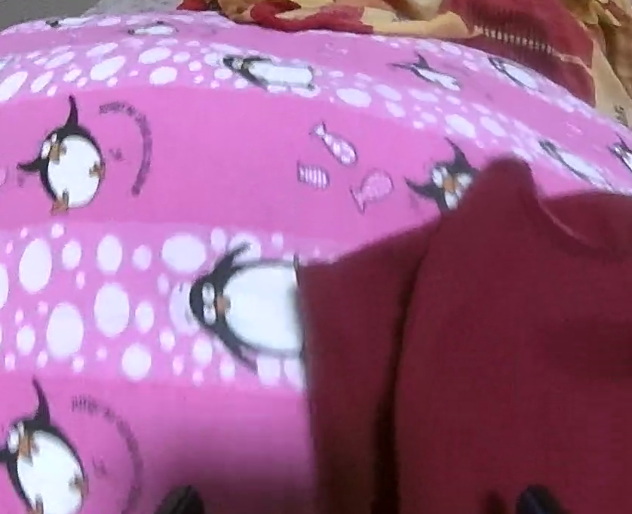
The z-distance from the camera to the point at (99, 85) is 212 mm.
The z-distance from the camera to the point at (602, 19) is 586 mm.
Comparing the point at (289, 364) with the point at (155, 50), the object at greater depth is the point at (155, 50).
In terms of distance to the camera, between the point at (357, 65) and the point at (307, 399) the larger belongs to the point at (357, 65).
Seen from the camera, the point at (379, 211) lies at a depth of 208 mm.
